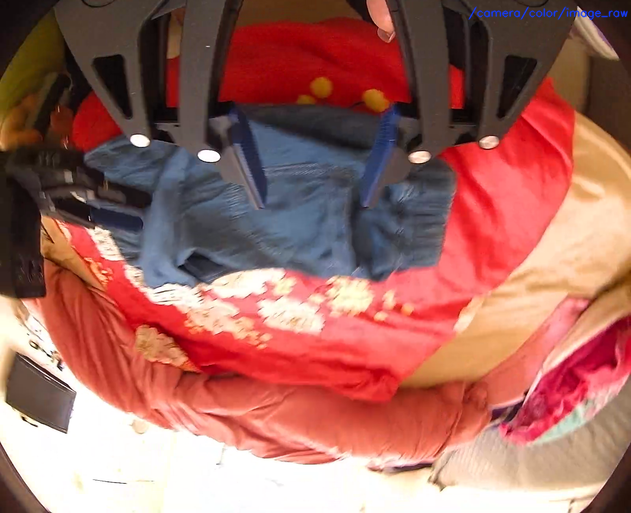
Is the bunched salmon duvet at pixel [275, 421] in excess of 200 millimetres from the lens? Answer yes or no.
yes
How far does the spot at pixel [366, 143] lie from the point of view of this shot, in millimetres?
Looks like 134 millimetres.
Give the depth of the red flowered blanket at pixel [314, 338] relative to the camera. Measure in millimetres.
Close to 448 millimetres.
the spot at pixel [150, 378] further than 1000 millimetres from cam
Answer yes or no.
no
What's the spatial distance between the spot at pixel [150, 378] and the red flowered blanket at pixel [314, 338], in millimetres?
Around 557 millimetres.
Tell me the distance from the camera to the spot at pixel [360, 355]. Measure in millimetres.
The depth is 475 millimetres.
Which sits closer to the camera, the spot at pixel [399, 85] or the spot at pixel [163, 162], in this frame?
The spot at pixel [399, 85] is in front.
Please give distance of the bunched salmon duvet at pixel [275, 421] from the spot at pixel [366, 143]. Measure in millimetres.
About 681 millimetres apart.
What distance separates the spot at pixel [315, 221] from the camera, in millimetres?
That's 191 millimetres.
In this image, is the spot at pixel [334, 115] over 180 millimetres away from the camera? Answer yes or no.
no
